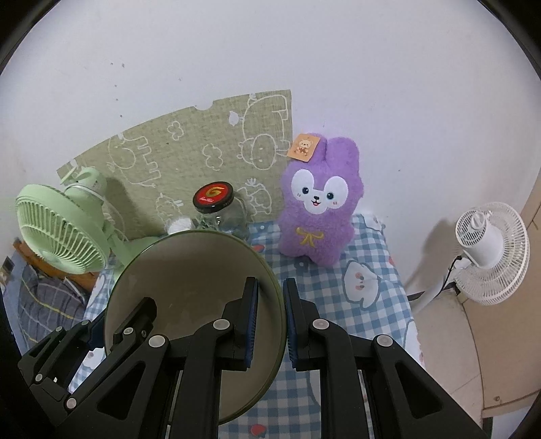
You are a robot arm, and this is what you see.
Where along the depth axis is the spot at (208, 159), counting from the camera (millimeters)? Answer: It's roughly 351 mm from the lens.
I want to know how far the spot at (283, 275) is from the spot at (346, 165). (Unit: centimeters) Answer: I get 21.4 cm.
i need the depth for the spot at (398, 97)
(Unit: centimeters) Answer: The spot at (398, 97) sits about 25.7 cm away.
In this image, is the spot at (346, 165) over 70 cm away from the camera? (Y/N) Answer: N
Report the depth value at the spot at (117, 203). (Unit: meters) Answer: 0.405 m, roughly.
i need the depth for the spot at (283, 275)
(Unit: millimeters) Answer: It's 367 mm away.
